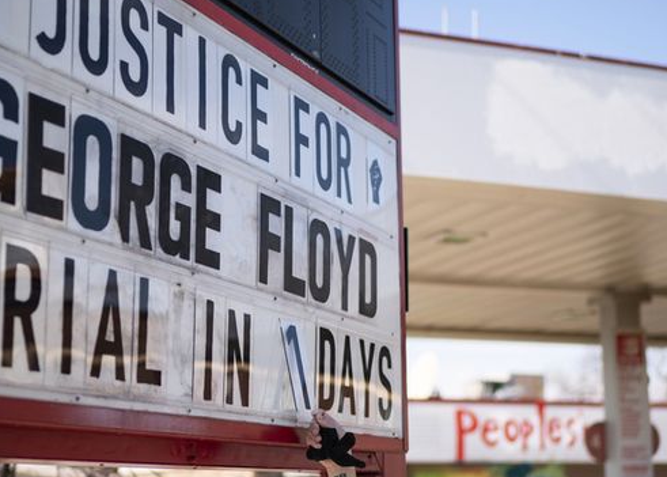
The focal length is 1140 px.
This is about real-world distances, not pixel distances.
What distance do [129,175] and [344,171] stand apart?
1474mm

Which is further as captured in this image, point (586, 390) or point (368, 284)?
point (586, 390)

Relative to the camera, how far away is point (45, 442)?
288 centimetres

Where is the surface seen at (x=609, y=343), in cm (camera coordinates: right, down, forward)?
(346, 131, 1410)

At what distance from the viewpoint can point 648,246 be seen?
11693mm

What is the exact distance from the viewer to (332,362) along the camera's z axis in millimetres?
4271

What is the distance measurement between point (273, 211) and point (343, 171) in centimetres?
66

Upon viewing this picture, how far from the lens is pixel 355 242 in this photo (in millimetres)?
4558

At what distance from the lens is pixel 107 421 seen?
2985mm

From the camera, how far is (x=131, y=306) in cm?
315

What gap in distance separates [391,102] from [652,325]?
14.2 m

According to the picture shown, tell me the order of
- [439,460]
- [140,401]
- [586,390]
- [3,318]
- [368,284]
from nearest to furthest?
[3,318], [140,401], [368,284], [439,460], [586,390]

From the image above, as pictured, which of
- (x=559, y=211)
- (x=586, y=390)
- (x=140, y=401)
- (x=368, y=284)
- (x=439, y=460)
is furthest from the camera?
(x=586, y=390)

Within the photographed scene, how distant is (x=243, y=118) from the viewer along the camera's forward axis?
12.7 feet

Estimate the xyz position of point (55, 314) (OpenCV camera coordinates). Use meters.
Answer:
(-0.69, 0.19, 2.82)

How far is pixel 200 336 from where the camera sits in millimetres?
3455

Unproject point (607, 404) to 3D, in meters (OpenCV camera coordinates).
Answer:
(3.41, 2.06, 13.94)

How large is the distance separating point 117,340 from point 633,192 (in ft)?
23.6

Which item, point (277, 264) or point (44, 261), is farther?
point (277, 264)

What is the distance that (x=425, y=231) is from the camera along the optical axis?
11092 millimetres

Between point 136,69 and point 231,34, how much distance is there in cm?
61

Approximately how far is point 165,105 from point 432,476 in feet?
88.2

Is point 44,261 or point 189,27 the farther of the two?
point 189,27
